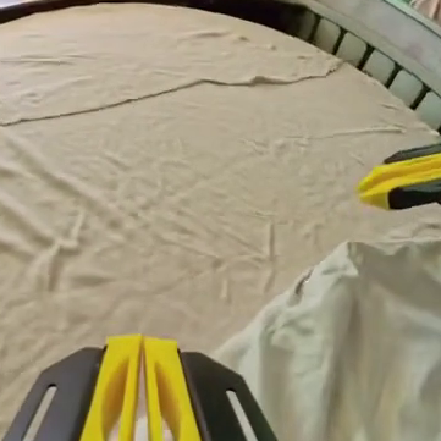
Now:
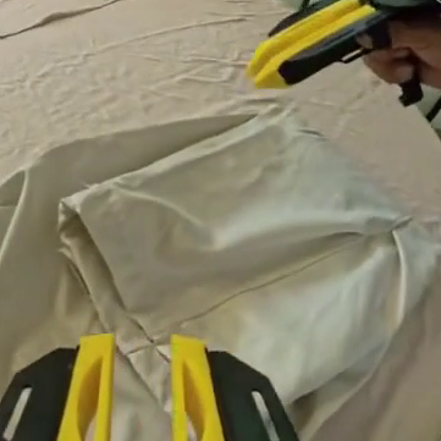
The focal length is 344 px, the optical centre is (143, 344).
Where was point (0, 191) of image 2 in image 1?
[344, 283]
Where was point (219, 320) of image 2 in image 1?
out of view
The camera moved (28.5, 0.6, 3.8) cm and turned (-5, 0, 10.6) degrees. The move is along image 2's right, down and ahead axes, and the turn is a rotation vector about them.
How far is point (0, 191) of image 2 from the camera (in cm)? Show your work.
Match in image 1: (344, 283)
Lens distortion: too large to triangulate
Depth ≈ 24.4 cm
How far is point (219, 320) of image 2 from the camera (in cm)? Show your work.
Match in image 1: out of view, so can't triangulate
Depth ≈ 25.2 cm
